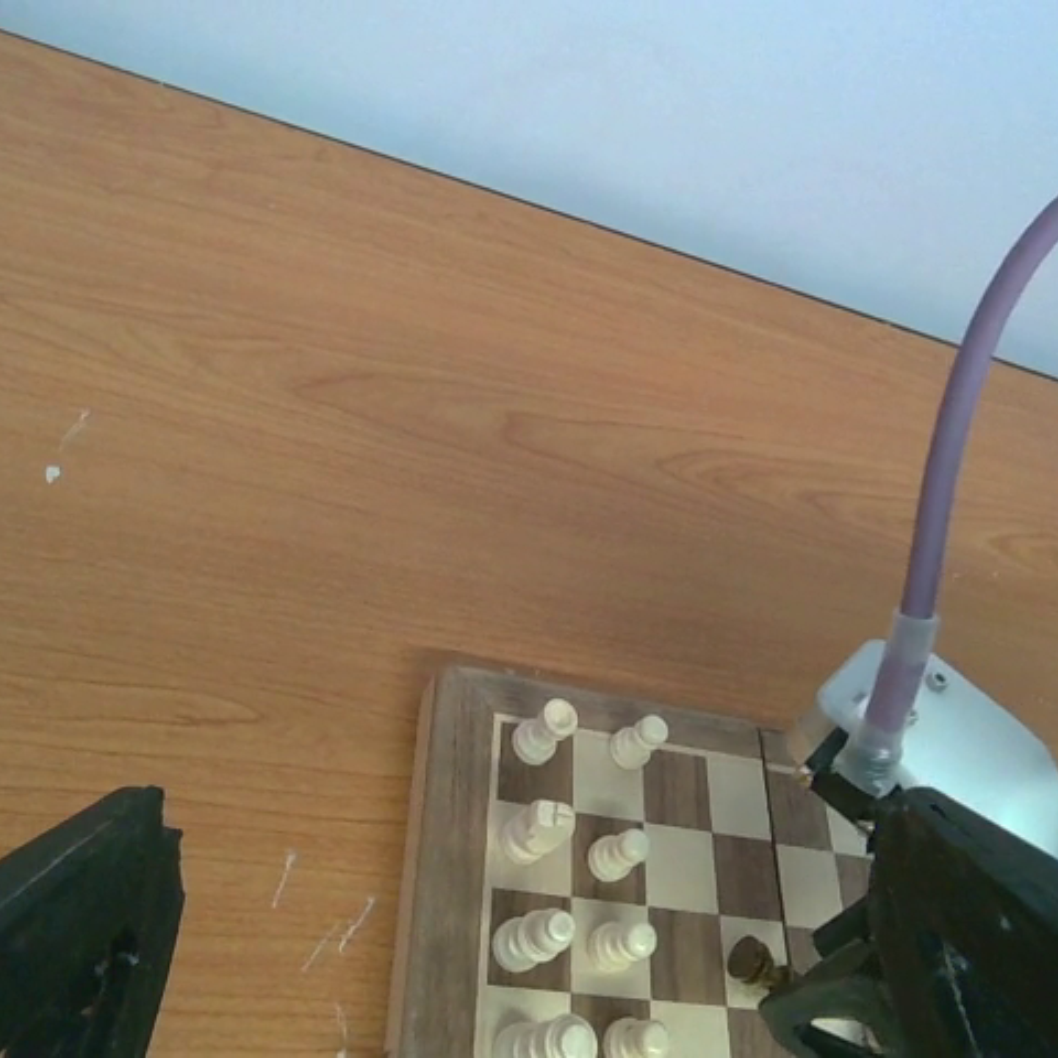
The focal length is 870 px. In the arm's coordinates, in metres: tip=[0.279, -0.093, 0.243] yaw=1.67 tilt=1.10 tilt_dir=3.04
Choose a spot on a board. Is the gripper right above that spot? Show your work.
Board: at (754, 858)
Going straight down, the gripper lands at: (262, 1046)
Offset right in the image ≈ 0.175 m
Offset up in the image ≈ 0.069 m
Image right, in the arm's axes = (cos(yaw), sin(yaw)) = (cos(1.67), sin(1.67)) = (-0.099, 0.995)
Image up, in the arm's axes = (-sin(yaw), cos(yaw)) = (-0.995, -0.099)
Move = offset right * image right + offset up * image up = 0.175 * (-0.099, 0.995) + 0.069 * (-0.995, -0.099) = (-0.086, 0.167) m
New position = tip + move = (0.279, -0.093) + (-0.086, 0.167) = (0.193, 0.074) m
Length of the move = sqrt((-0.086)^2 + 0.167^2) = 0.188 m
Lined up (within 0.02 m)? 0.188 >= 0.02, so no
